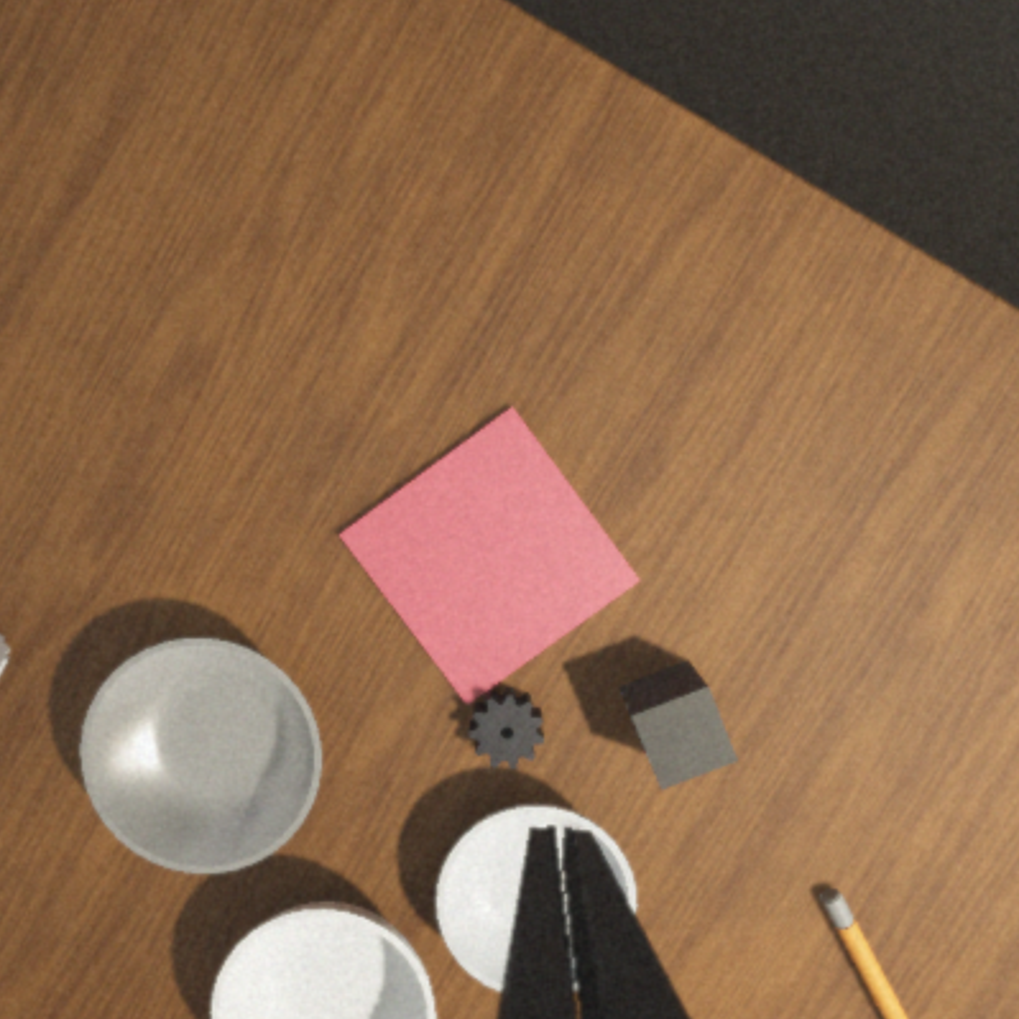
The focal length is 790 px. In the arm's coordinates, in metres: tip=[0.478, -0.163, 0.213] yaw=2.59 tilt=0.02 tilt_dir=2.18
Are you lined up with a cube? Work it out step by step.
Cube: pixel (678, 724)
Spot straight below the gripper: (514, 545)
Gap right in the picture ≈ 0.068 m
Gap up in the picture ≈ -0.064 m
Picture right, in the arm's axes = (cos(yaw), sin(yaw)) = (cos(2.59), sin(2.59)) = (-0.852, 0.524)
Picture up, in the arm's axes = (-sin(yaw), cos(yaw)) = (-0.524, -0.852)
Move = gap right × picture right + gap up × picture up = 0.068 × (-0.852, 0.524) + (-0.064) × (-0.524, -0.852) = (-0.024, 0.090) m
Goal = tip + move = (0.478, -0.163) + (-0.024, 0.090) = (0.454, -0.073) m
Length of the move = √((-0.024)² + 0.090²) = 0.093 m
Lined up (within 0.02 m)? 0.093 ≥ 0.02, so no
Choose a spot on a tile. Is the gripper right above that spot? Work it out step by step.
Tile: pixel (489, 555)
Spot straight below the gripper: (514, 545)
Gap right in the picture ≈ -0.010 m
Gap up in the picture ≈ -0.005 m
Picture right, in the arm's axes = (cos(yaw), sin(yaw)) = (cos(2.59), sin(2.59)) = (-0.852, 0.524)
Picture up, in the arm's axes = (-sin(yaw), cos(yaw)) = (-0.524, -0.852)
Move = gap right × picture right + gap up × picture up = -0.010 × (-0.852, 0.524) + (-0.005) × (-0.524, -0.852) = (0.011, -0.001) m
Goal = tip + move = (0.478, -0.163) + (0.011, -0.001) = (0.489, -0.164) m
Length of the move = √(0.011² + (-0.001)²) = 0.011 m
Lined up (within 0.02 m)? 0.011 < 0.02, so yes
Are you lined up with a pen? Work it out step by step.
Pen: pixel (874, 979)
Spot straight below the gripper: (514, 545)
Gap right in the picture ≈ 0.167 m
Gap up in the picture ≈ -0.186 m
Picture right, in the arm's axes = (cos(yaw), sin(yaw)) = (cos(2.59), sin(2.59)) = (-0.852, 0.524)
Picture up, in the arm's axes = (-sin(yaw), cos(yaw)) = (-0.524, -0.852)
Move = gap right × picture right + gap up × picture up = 0.167 × (-0.852, 0.524) + (-0.186) × (-0.524, -0.852) = (-0.045, 0.246) m
Goal = tip + move = (0.478, -0.163) + (-0.045, 0.246) = (0.433, 0.083) m
Length of the move = √((-0.045)² + 0.246²) = 0.250 m
Lined up (within 0.02 m)? 0.250 ≥ 0.02, so no
